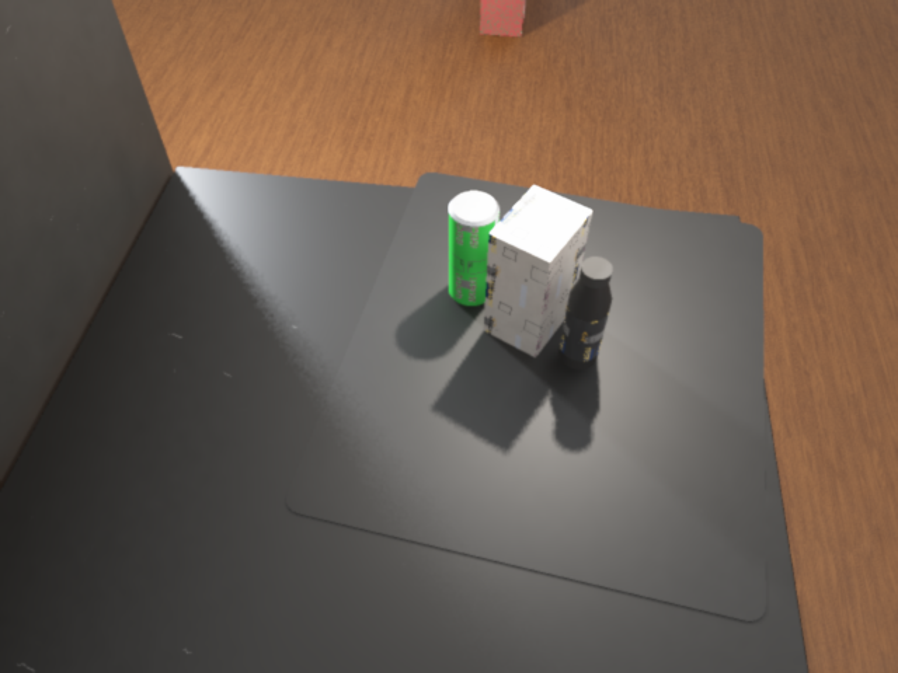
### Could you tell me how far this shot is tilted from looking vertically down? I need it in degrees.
38

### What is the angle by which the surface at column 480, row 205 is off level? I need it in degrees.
0

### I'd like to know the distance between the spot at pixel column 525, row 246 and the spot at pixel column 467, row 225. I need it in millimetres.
78

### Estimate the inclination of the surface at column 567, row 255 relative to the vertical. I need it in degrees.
0

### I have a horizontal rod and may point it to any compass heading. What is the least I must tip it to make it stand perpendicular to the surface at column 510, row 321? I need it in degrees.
0

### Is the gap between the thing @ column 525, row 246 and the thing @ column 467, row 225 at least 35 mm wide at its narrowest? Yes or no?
no

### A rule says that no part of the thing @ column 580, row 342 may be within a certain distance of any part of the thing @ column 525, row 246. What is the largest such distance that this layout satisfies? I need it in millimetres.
14

